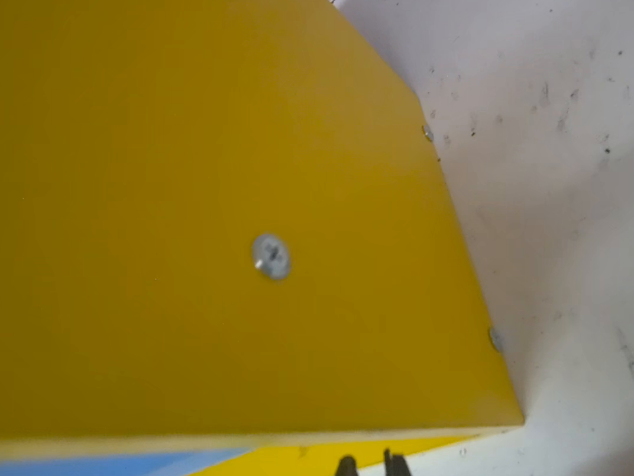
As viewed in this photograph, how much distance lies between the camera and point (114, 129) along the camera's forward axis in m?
0.082

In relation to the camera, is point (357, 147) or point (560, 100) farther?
point (560, 100)

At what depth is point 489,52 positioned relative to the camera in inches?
9.27

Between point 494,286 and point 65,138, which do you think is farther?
point 494,286

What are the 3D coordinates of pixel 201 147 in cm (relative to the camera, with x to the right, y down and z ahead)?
(-2.6, -1.9, 9.6)

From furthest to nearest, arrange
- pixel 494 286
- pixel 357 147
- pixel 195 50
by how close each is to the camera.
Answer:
pixel 494 286
pixel 357 147
pixel 195 50

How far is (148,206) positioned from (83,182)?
0.011 meters

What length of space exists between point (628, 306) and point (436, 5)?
0.230 meters

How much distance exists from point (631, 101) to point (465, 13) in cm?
13.0

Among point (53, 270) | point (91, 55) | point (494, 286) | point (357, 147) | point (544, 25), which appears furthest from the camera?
point (544, 25)

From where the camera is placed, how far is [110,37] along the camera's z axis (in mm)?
92

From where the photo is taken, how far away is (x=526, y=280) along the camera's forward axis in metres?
0.181

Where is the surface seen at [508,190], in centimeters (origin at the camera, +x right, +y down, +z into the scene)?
(10.2, -2.3, 20.0)

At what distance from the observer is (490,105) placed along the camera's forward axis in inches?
8.81

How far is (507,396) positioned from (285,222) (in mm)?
127

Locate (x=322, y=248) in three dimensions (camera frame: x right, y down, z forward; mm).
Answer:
(2, 3, 113)

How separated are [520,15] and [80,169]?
25.0cm

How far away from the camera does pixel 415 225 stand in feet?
0.552

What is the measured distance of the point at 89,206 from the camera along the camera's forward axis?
0.072m

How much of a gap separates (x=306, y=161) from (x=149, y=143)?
1.97 inches

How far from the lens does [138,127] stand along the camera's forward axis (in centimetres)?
8.6

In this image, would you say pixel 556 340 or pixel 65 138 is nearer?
pixel 65 138

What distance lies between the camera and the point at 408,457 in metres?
0.201
